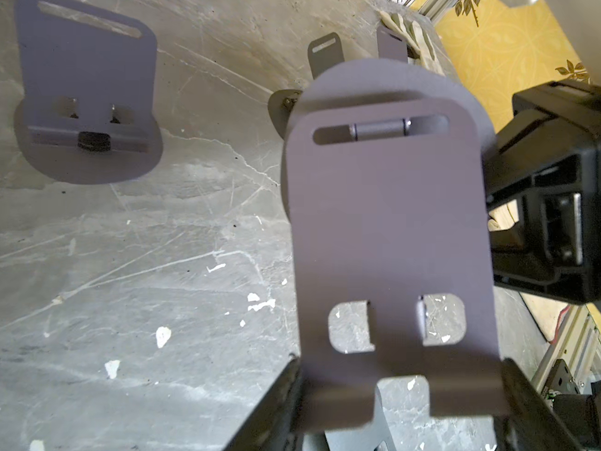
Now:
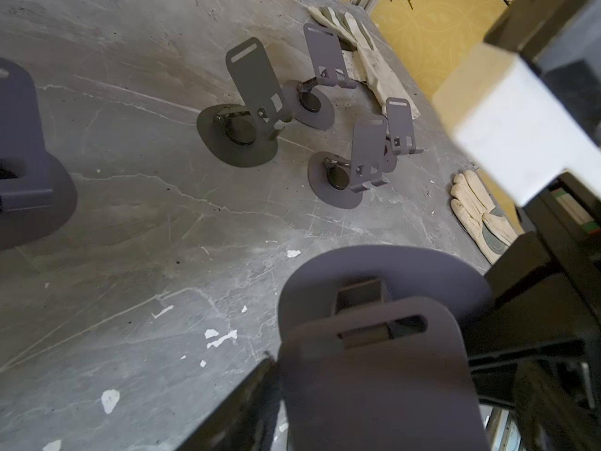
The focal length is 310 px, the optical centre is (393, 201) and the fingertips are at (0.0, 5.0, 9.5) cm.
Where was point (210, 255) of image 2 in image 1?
[262, 225]
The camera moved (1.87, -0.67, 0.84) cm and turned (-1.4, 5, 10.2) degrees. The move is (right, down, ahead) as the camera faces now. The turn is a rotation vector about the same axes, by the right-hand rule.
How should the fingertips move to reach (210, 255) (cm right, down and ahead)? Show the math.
Same point in image 1: (262, 225)
Lens distortion: small
Without the rotation = (262, 225) rotated by (1.4, -5, -10.2) degrees = (235, 244)
Disparity in x = 235 − 210 = 25 px
Pixels from centre = 235 − 393 = -158 px
Depth = (focal length × move right − pixels from centre × move ahead) / disparity = (310 × 1.87 − (-158) × 0.84) / 25 = (579.7 − (-132.72)) / 25 = 712.42 / 25 = 28.5 cm
Right of the camera ≈ -16.8 cm
Down from the camera ≈ 4.6 cm
Offset = (right, down, depth) − fingertips = (-16.8, 4.6, 28.5) − (0.0, 5.0, 9.5) = (-16.8, -0.4, 19.0) cm
Between the fingers? no
